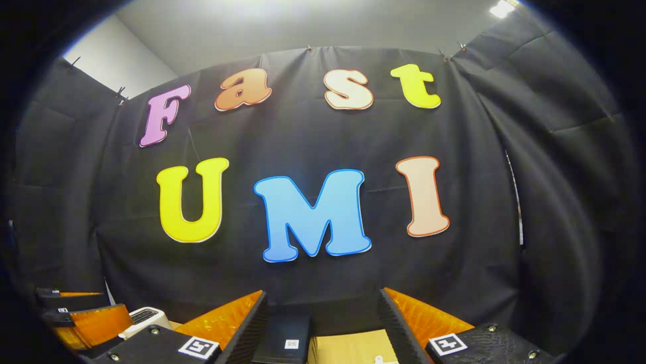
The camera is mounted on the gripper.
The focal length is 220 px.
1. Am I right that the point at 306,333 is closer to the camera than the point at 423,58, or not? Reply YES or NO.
YES
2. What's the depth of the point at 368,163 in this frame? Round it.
about 26 inches
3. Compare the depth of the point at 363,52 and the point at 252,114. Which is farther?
the point at 363,52
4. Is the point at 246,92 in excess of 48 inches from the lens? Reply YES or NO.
NO
